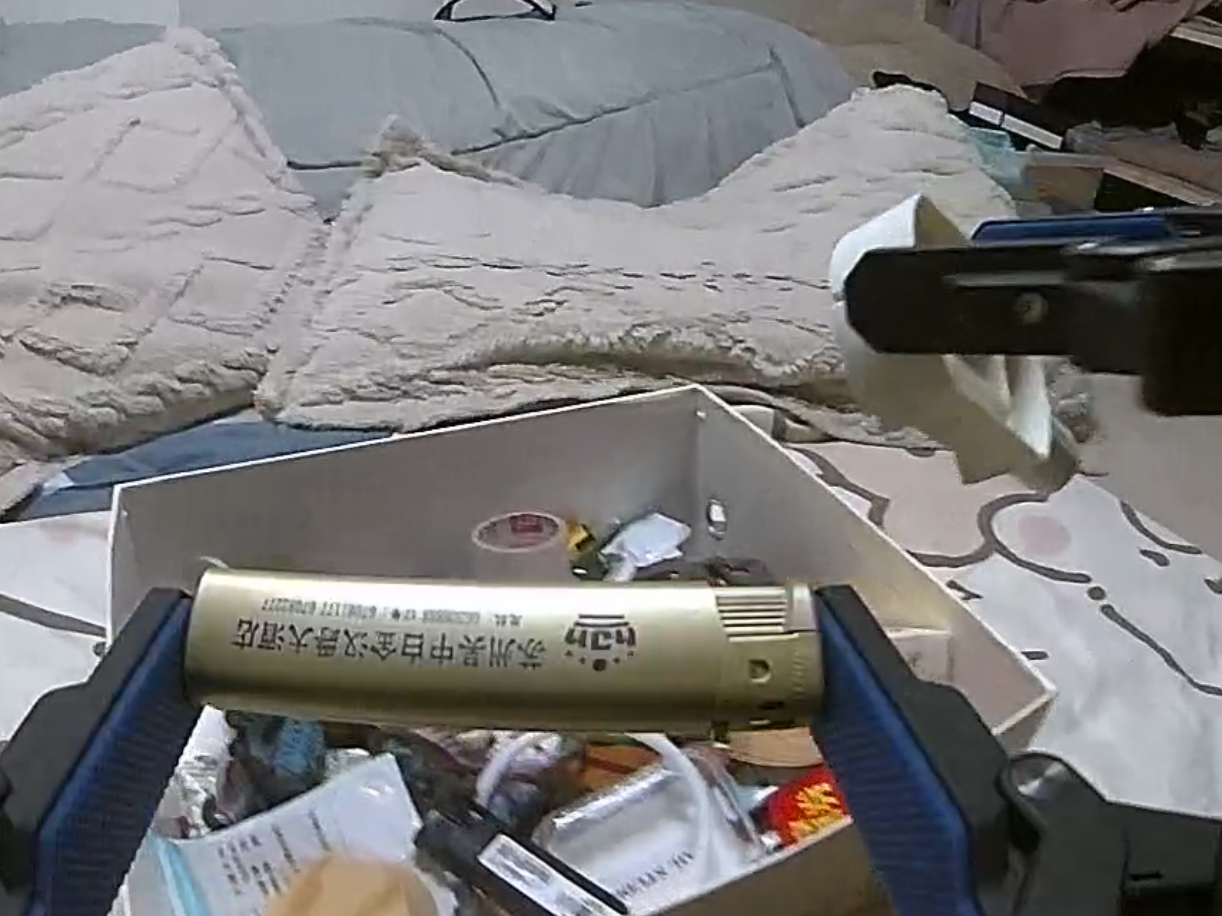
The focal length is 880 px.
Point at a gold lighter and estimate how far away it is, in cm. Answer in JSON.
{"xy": [465, 653], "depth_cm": 10.2}
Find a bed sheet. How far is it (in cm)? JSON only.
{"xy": [1196, 693], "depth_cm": 34.9}
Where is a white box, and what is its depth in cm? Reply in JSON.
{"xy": [394, 505], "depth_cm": 42.5}
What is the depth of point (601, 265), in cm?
72.1
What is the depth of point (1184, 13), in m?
0.999
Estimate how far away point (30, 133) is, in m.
0.681
